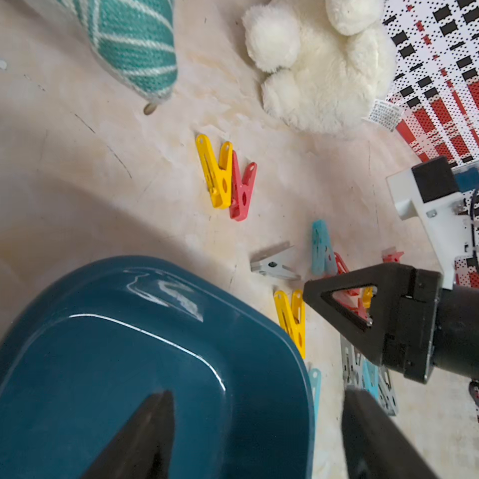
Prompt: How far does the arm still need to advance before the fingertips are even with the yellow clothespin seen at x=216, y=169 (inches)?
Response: Approx. 7.3 inches

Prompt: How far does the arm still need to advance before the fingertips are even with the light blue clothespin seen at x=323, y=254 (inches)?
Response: Approx. 9.0 inches

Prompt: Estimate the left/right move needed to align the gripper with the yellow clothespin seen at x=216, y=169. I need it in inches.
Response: Left by 1.2 inches

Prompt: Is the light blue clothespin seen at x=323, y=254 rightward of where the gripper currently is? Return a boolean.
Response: True

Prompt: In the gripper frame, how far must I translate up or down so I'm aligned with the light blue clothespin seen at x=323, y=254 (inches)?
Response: Down by 3.8 inches

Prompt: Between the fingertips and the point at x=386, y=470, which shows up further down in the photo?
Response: The point at x=386, y=470

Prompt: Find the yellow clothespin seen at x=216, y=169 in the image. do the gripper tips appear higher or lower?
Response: Lower

